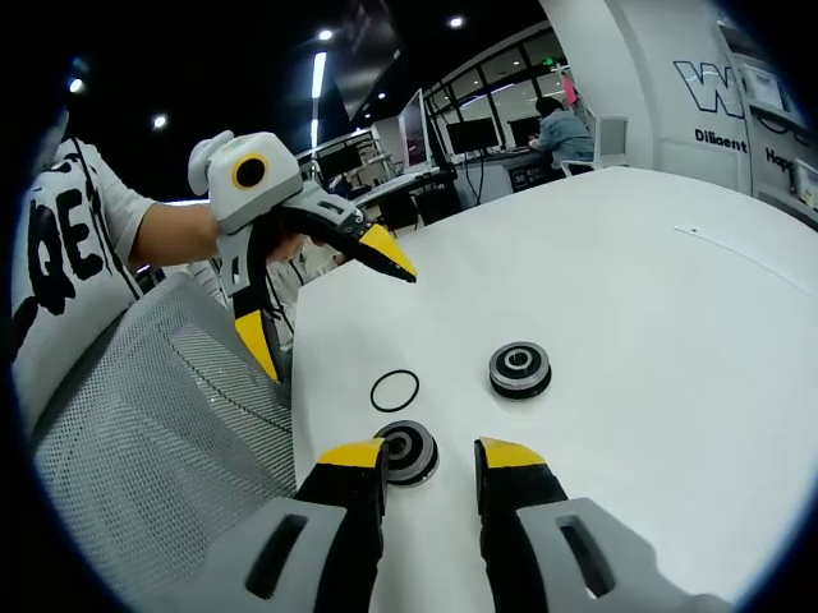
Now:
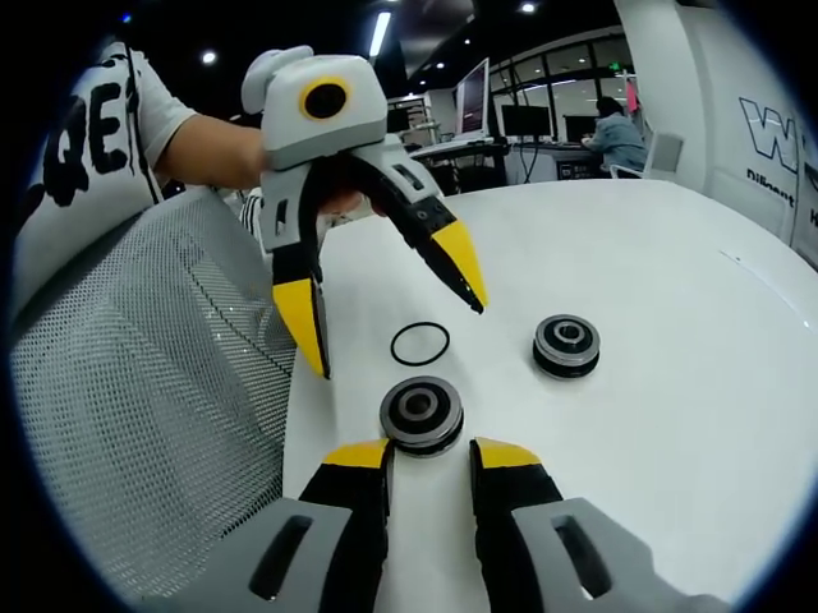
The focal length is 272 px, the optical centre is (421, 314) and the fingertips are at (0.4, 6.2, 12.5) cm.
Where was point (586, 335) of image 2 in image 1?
[534, 358]
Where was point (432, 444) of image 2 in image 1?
[411, 476]
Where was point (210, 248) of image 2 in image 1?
[197, 332]
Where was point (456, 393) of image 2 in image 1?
[427, 432]
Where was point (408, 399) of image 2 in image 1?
[389, 441]
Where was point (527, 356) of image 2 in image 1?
[486, 386]
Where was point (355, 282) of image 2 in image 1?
[331, 338]
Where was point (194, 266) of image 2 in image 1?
[187, 352]
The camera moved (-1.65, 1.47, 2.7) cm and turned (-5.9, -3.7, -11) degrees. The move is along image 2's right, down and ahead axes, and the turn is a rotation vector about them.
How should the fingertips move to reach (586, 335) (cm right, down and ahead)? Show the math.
Same point in image 1: (534, 358)
Lens distortion: too large to triangulate
Estimated depth ≈ 14.0 cm
Right of the camera ≈ 9.8 cm
Down from the camera ≈ 1.3 cm
Offset = (right, down, depth) - fingertips = (9.8, 1.3, 14.0) - (0.4, 6.2, 12.5) = (9.4, -4.9, 1.5) cm
If I closed now, would that point be between the fingertips? no
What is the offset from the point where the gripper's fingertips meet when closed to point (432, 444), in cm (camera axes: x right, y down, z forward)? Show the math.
Same point in image 1: (411, 476)
Lens distortion: too large to triangulate
Estimated depth ≈ 11.5 cm
Right of the camera ≈ 0.5 cm
Down from the camera ≈ 6.0 cm
Offset = (right, down, depth) - fingertips = (0.5, 6.0, 11.5) - (0.4, 6.2, 12.5) = (0.1, -0.2, -1.0) cm
If I closed now, would that point be between the fingertips? yes
